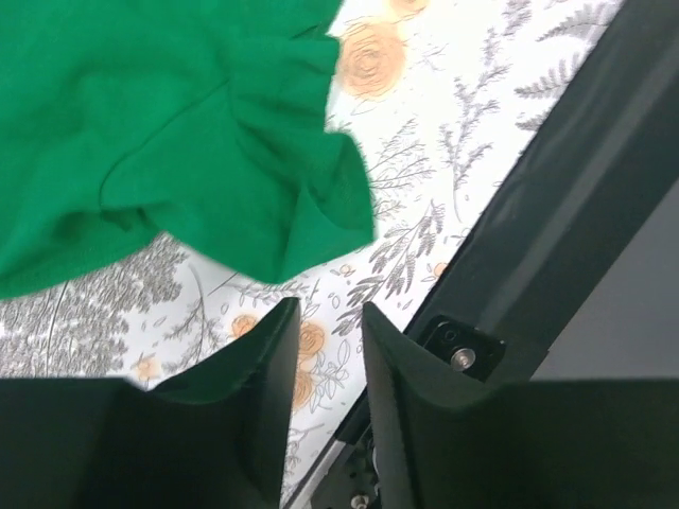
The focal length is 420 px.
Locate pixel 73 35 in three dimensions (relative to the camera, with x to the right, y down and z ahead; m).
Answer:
(-0.113, -0.098, 0.181)

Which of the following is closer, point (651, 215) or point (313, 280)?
point (313, 280)

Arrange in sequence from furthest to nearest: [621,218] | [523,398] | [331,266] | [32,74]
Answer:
[621,218] → [331,266] → [32,74] → [523,398]

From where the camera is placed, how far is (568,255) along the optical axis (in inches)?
11.83

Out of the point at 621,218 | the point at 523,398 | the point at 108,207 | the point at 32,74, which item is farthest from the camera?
the point at 621,218

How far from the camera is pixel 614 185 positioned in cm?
28.6

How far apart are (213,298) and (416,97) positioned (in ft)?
0.548

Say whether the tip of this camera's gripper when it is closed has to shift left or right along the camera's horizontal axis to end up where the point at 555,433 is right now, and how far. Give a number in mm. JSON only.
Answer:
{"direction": "right", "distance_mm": 18}

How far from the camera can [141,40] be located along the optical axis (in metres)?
0.191

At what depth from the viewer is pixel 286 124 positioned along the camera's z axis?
20.8 centimetres

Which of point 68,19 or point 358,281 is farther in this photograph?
point 358,281

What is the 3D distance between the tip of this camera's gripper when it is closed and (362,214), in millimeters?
105

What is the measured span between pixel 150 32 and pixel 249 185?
0.273 ft

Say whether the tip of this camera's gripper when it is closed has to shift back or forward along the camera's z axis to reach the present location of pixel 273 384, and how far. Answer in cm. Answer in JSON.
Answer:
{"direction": "back", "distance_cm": 5.9}

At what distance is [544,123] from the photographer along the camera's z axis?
257mm

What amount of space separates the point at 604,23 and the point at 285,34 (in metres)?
0.188

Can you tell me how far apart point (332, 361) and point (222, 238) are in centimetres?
12.1

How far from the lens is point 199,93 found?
205 millimetres

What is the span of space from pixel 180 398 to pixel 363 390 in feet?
0.850

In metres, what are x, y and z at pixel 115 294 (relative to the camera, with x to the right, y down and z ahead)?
(-0.124, 0.021, 0.238)

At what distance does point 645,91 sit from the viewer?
26.4 cm

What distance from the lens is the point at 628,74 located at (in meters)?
0.257

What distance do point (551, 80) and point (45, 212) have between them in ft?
0.950

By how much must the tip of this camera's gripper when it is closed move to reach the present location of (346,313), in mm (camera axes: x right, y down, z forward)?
(11, 19, 128)

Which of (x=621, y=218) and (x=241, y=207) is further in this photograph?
(x=621, y=218)

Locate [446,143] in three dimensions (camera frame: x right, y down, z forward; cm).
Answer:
(6.9, -6.8, 24.8)

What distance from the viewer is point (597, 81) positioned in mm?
254
